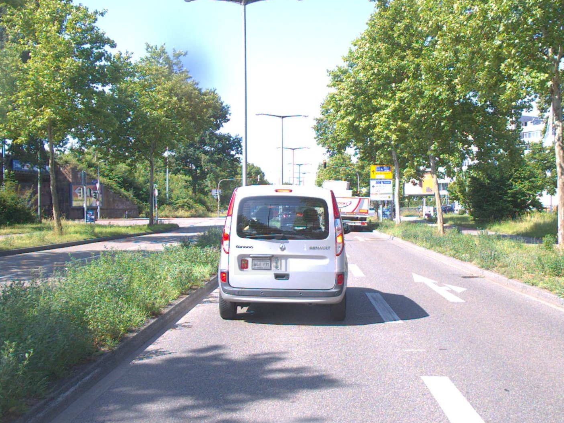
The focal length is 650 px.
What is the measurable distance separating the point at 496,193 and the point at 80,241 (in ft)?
98.7

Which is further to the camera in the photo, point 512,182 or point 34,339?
point 512,182

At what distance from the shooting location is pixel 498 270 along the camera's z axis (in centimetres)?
1484

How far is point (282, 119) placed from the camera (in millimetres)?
65535

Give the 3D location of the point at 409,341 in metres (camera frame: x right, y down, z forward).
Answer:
(1.48, 1.42, 7.45)

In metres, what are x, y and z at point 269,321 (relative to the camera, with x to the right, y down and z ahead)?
(-0.16, 1.39, 8.64)

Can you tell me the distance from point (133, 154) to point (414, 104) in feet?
92.7

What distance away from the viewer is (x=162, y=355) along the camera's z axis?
23.2ft

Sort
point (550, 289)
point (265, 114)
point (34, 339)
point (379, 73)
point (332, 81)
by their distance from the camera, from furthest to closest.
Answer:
point (265, 114)
point (332, 81)
point (379, 73)
point (550, 289)
point (34, 339)

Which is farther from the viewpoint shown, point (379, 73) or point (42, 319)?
point (379, 73)

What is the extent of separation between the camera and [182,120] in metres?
45.6

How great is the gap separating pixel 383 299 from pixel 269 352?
436 centimetres

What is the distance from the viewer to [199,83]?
4627 cm

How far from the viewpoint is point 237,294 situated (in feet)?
26.3

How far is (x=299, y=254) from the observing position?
804 centimetres

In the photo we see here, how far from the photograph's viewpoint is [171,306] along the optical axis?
8891 mm

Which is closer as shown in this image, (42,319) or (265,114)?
(42,319)

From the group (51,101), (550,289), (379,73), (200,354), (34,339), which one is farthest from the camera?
(379,73)

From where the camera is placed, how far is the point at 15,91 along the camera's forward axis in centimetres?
2936

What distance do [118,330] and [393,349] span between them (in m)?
2.88

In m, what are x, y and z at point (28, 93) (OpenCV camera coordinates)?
(-10.38, -4.60, 27.10)

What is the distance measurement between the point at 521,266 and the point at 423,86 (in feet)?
47.1

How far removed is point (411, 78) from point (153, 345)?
22.1m
